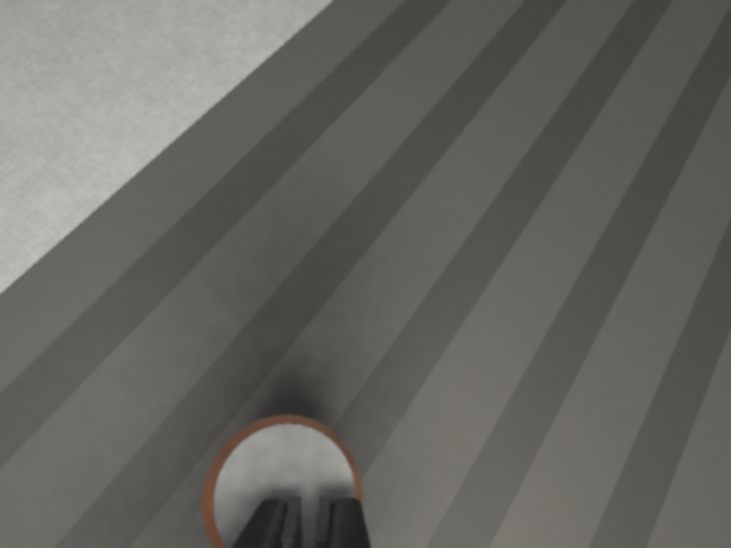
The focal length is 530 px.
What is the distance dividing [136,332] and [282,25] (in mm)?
1179

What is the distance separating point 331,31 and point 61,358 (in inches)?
9.11

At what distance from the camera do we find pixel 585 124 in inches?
12.63

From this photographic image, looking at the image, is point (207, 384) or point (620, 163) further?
point (620, 163)

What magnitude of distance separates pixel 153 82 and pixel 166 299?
1039mm

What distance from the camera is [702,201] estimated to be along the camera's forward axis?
0.31 meters

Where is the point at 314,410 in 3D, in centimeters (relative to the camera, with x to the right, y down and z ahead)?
(-2.2, 6.0, 23.2)

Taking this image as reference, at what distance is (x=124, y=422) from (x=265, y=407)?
58 millimetres

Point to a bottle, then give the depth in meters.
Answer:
(276, 475), 0.114 meters

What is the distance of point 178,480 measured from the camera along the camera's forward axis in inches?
8.39

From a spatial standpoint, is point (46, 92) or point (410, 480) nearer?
point (410, 480)

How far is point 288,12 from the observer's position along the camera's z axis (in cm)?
125.5

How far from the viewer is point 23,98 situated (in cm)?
105.9

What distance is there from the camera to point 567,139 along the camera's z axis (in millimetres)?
314

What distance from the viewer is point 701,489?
24.5 cm

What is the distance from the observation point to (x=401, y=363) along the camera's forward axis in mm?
246

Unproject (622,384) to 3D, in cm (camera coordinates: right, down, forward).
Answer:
(12.5, 5.4, 25.9)

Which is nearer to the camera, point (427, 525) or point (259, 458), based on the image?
point (259, 458)
